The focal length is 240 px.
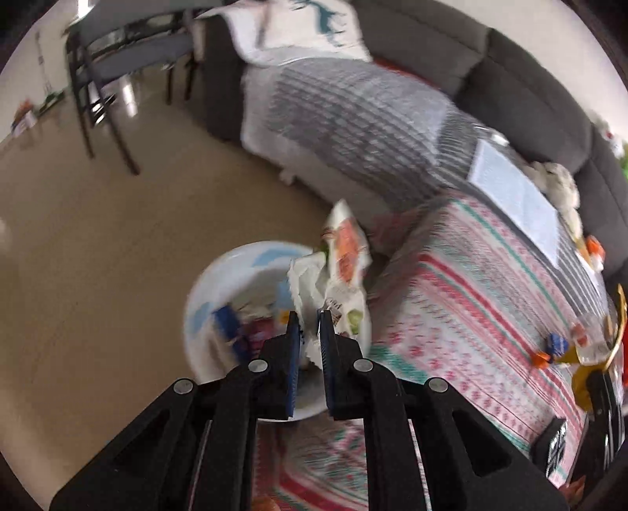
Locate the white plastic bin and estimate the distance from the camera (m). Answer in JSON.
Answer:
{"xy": [219, 282], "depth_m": 0.255}

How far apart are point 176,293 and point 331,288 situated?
0.506 metres

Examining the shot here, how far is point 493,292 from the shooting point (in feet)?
0.949

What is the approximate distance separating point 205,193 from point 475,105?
0.994m

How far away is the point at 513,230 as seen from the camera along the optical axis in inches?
14.00

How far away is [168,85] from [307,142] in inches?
37.99

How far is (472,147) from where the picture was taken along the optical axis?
1.369 feet

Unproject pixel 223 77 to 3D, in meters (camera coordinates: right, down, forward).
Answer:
(-0.267, -0.564, 0.555)

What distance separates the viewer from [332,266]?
0.142 meters

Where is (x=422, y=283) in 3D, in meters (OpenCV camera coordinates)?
(0.140, 0.029, 0.277)

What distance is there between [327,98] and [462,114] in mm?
525

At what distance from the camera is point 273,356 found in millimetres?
88

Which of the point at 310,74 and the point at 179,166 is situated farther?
the point at 179,166

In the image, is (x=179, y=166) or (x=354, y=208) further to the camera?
(x=179, y=166)

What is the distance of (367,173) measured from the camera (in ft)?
1.691

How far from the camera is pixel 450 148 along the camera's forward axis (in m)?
0.418

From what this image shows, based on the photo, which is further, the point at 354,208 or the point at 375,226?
the point at 354,208

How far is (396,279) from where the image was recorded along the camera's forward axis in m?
0.324

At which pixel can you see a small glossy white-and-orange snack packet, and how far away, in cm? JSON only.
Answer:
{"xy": [346, 255], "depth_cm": 15.1}
